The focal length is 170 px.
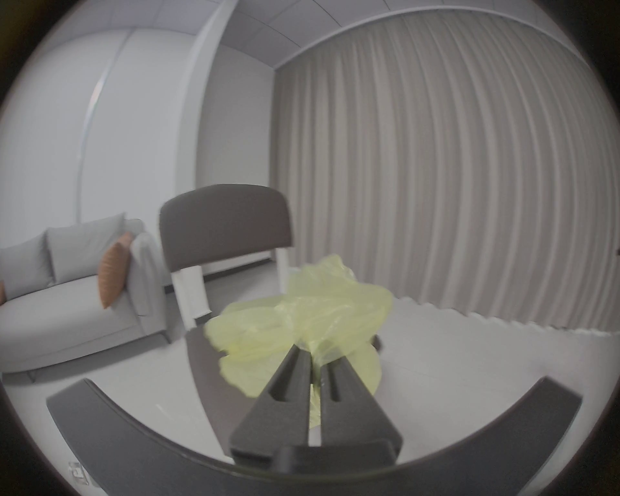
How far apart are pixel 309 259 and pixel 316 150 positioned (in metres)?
1.140

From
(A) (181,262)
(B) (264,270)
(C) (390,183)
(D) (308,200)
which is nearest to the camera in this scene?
(A) (181,262)

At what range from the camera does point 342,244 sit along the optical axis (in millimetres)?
1576

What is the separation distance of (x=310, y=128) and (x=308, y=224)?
3.439ft

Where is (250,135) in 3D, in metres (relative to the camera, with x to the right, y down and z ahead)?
(-0.707, -1.350, 1.695)

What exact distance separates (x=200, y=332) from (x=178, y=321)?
95.0 centimetres

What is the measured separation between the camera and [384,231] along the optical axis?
1265 mm

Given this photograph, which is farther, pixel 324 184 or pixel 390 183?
pixel 324 184

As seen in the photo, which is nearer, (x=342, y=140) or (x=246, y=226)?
(x=246, y=226)

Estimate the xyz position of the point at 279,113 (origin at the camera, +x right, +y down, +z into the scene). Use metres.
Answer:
(-0.382, -1.741, 1.759)

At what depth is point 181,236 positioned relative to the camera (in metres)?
0.346

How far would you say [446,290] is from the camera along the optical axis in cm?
99.9

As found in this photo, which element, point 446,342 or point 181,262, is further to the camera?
point 446,342

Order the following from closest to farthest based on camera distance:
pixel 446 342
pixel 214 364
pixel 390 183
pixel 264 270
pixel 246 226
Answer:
1. pixel 214 364
2. pixel 246 226
3. pixel 446 342
4. pixel 390 183
5. pixel 264 270

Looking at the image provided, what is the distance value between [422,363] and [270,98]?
3066 millimetres

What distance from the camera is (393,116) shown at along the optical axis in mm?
1047

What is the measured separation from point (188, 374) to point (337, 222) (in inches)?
61.31

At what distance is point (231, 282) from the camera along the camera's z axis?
1.649 meters

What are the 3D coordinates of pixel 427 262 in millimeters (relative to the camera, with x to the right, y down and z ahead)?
(877, 104, 1083)

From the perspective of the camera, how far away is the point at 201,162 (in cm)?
136.9

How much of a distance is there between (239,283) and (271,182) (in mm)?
1275

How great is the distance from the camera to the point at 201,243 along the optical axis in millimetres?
382

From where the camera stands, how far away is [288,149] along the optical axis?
1767 mm
